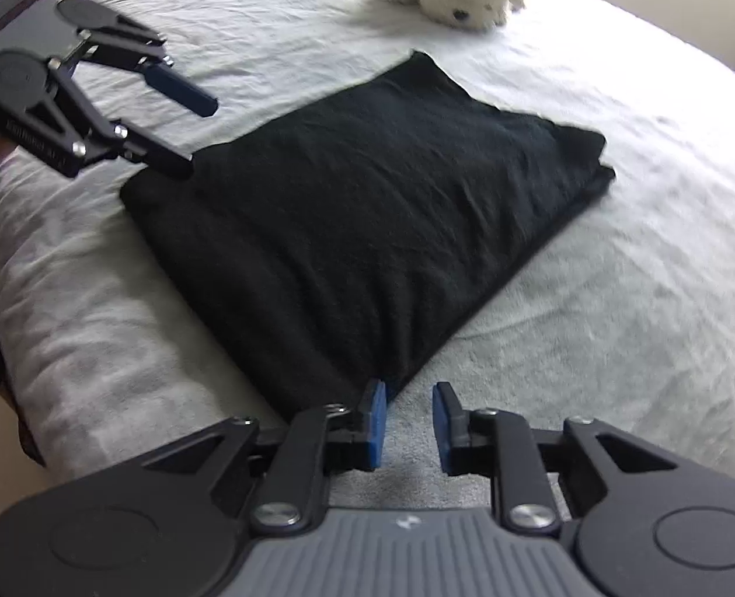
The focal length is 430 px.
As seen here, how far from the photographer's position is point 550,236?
0.825 feet

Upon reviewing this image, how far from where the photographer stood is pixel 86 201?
0.788ft

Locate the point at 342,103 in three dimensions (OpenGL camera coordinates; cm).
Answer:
(-2.1, 14.7, -30.7)

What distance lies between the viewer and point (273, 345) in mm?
180

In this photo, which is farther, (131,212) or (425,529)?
(131,212)

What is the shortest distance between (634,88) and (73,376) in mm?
699

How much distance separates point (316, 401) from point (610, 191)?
278 millimetres

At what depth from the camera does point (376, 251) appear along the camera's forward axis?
22.1 cm

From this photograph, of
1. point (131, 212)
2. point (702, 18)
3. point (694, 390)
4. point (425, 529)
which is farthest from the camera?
point (702, 18)

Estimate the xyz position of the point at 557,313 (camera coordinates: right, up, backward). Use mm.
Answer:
(102, -9, -218)

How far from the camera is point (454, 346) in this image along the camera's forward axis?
0.663 ft

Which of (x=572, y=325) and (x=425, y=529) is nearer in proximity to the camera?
(x=425, y=529)

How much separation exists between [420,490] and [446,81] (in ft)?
1.052

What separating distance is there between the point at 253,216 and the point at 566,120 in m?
0.327

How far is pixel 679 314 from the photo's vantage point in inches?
8.81

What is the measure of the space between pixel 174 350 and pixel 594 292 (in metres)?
0.227

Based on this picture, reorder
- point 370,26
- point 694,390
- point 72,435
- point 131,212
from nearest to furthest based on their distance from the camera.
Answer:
point 72,435 < point 694,390 < point 131,212 < point 370,26

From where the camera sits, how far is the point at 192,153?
267 millimetres

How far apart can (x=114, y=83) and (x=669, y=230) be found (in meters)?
0.531

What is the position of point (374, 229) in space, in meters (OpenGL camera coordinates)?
(0.004, 0.036, -0.228)

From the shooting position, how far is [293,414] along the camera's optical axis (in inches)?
6.52

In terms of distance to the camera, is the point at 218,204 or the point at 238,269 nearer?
the point at 238,269

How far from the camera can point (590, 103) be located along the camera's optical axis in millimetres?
414
